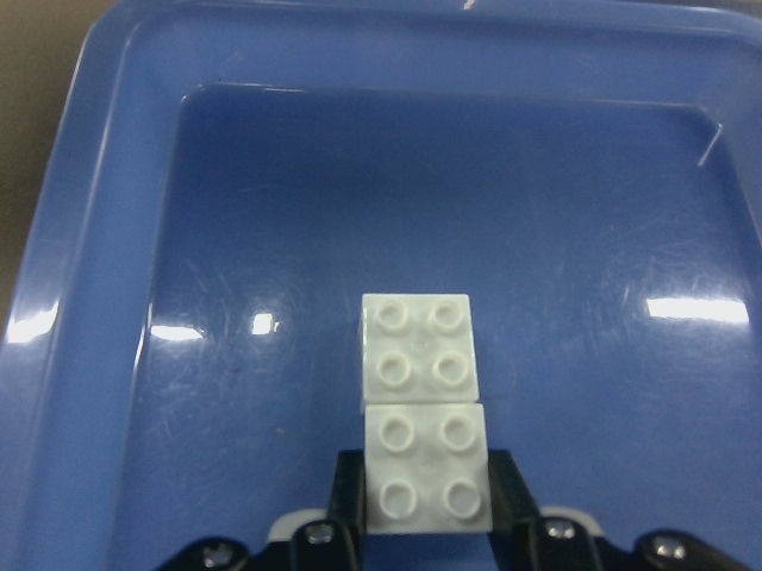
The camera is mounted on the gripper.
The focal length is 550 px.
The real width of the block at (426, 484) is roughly 3.1cm.
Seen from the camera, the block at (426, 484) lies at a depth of 14.2cm.
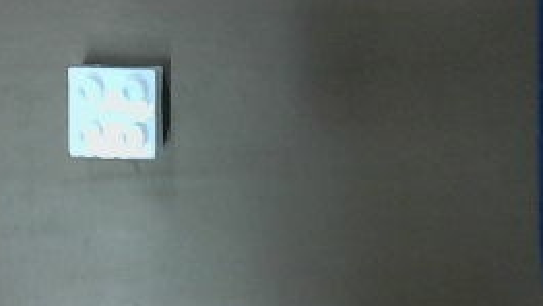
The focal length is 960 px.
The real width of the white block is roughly 3.3cm.
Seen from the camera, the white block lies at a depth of 35.1cm.
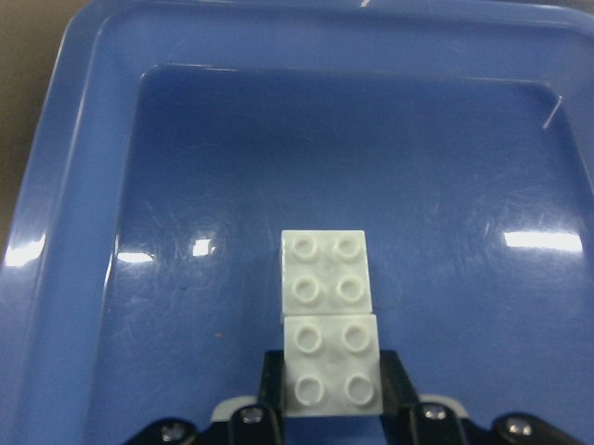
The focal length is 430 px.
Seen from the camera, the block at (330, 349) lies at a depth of 14.6cm.
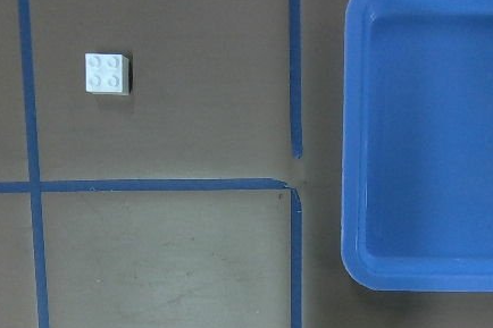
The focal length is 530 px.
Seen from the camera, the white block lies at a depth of 45.4cm.
